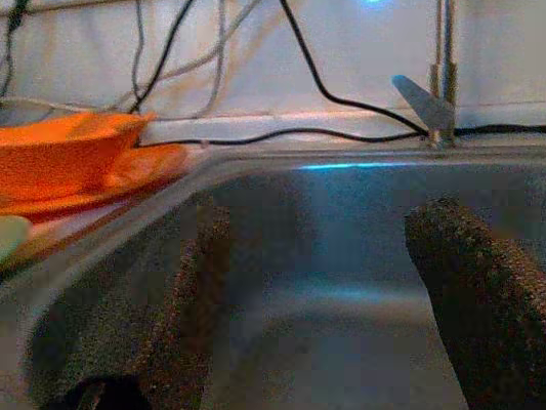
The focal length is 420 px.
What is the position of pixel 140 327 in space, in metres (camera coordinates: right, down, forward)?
(-0.020, 0.018, 0.063)

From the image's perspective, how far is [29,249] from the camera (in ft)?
0.903

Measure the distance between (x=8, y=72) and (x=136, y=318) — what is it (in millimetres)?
689

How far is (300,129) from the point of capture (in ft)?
1.664

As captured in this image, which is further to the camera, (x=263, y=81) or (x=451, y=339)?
(x=263, y=81)

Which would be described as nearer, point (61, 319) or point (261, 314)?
point (61, 319)

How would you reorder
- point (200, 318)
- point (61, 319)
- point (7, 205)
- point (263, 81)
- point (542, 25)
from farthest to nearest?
point (263, 81), point (542, 25), point (7, 205), point (61, 319), point (200, 318)

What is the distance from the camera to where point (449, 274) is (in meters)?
0.085

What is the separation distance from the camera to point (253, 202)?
427 mm

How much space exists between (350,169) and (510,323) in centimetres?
36.0

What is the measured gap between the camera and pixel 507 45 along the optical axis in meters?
0.422

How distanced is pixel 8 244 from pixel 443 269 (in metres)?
0.249

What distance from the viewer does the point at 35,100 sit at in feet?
1.980

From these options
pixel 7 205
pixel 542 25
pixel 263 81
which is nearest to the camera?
pixel 7 205

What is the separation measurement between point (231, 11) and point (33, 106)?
0.344m

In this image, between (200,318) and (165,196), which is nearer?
(200,318)

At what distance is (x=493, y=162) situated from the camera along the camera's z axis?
380 mm

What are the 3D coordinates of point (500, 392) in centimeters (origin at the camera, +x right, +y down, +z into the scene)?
(3.8, 3.1, 6.9)

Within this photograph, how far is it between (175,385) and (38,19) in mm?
652

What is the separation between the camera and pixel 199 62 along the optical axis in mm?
466

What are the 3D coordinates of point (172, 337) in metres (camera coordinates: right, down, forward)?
(-0.016, 0.021, 0.066)

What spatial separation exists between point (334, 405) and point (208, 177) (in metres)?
0.238

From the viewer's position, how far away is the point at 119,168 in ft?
1.308
